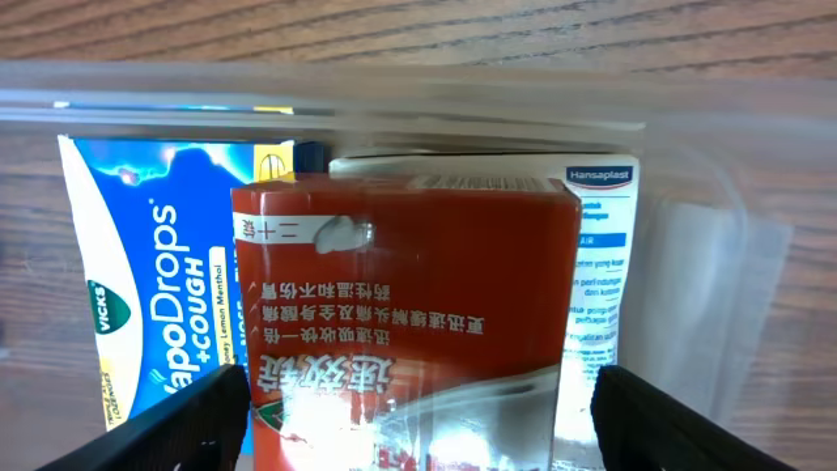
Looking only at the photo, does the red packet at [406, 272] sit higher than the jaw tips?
Yes.
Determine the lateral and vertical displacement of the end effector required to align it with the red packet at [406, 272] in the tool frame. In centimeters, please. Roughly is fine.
Needs 0 centimetres to the left and 3 centimetres up to point at the red packet at [406, 272].
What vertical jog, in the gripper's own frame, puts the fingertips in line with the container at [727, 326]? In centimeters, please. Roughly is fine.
The gripper's vertical error to the container at [727, 326], expressed in its own frame, is 2 centimetres down.
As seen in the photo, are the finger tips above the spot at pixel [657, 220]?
No.
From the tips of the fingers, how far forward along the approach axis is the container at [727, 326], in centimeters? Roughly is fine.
Close to 5 centimetres.
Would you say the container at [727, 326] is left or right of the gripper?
For the container at [727, 326], it's right.
